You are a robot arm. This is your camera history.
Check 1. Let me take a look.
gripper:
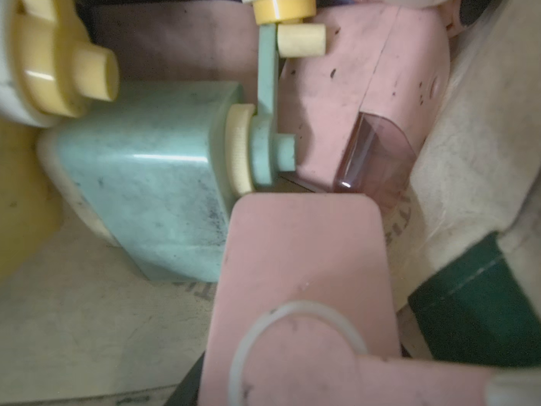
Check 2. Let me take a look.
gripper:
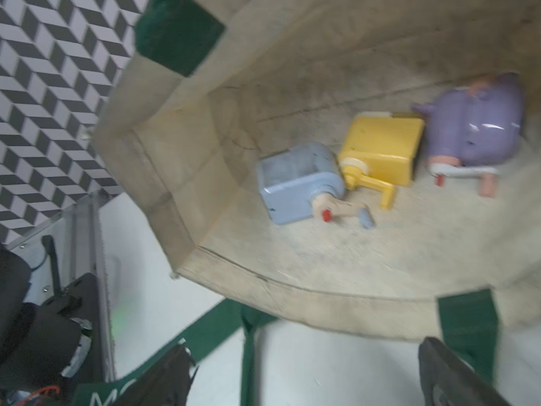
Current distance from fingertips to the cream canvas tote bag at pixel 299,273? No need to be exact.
Around 15 cm.
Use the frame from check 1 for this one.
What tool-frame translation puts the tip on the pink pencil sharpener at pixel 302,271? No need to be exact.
Right by 0 cm, up by 4 cm, back by 0 cm.
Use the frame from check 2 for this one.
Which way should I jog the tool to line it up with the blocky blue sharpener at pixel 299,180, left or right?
Right.
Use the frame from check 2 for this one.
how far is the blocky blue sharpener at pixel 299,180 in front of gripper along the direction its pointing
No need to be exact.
Around 17 cm.
